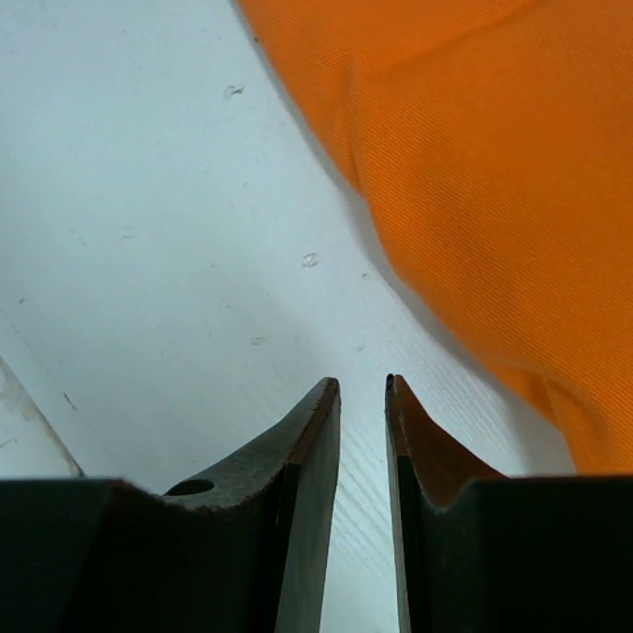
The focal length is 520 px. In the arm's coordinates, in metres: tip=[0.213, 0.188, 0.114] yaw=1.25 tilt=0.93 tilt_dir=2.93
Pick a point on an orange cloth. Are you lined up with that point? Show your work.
Orange cloth: pixel (576, 168)
Where the gripper would land, going straight down: (397, 371)
Error right in the picture ≈ 0.073 m
Error up in the picture ≈ 0.080 m
Picture right, in the arm's axes = (cos(yaw), sin(yaw)) = (cos(1.25), sin(1.25)) = (0.315, 0.949)
Picture up, in the arm's axes = (-sin(yaw), cos(yaw)) = (-0.949, 0.315)
Move = error right · picture right + error up · picture up = 0.073 · (0.315, 0.949) + 0.080 · (-0.949, 0.315) = (-0.053, 0.094) m
New position = tip + move = (0.213, 0.188) + (-0.053, 0.094) = (0.160, 0.282) m
Length of the move = √((-0.053)² + 0.094²) = 0.108 m
Lined up (within 0.02 m)? 0.108 ≥ 0.02, so no
